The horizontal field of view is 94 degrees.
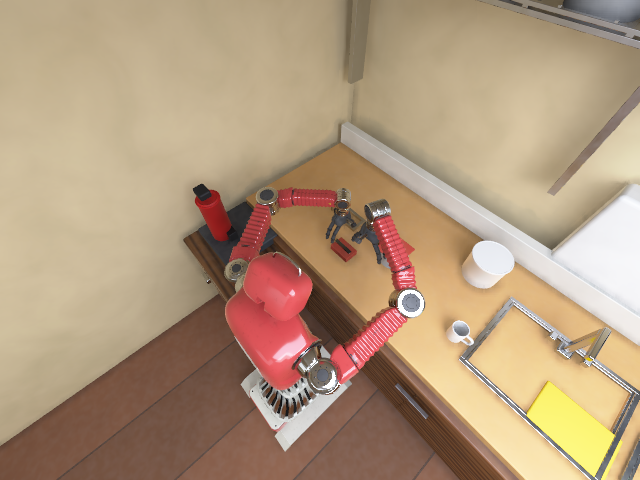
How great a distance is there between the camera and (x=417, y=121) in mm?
1754

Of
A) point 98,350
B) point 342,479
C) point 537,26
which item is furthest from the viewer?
point 98,350

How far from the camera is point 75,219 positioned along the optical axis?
1322mm

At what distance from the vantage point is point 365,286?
1.487 m

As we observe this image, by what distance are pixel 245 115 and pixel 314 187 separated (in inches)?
22.45

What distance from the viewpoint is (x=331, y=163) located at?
2.003 metres

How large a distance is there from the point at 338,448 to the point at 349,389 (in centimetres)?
33.8

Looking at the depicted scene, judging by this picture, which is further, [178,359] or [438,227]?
[178,359]

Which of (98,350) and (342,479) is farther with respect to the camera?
(98,350)

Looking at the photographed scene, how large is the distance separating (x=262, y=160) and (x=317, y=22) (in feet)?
2.536

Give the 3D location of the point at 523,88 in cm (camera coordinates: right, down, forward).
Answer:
(85.3, -63.5, 125.9)

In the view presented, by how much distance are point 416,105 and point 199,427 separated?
236.7 centimetres

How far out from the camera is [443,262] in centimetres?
155.9

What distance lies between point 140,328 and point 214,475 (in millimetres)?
1035

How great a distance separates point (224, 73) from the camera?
136.0 cm

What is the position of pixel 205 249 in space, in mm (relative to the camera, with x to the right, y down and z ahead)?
(-665, 55, 1744)

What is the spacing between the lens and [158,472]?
70.36 inches

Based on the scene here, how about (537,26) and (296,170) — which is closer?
(537,26)

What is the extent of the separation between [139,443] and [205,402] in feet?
1.403

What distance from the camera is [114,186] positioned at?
134.6cm

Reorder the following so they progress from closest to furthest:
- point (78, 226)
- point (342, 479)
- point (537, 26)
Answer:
point (537, 26), point (78, 226), point (342, 479)

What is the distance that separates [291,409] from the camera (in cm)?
167.1

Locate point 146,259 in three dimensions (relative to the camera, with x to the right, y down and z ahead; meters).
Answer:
(-0.997, 0.112, 1.727)
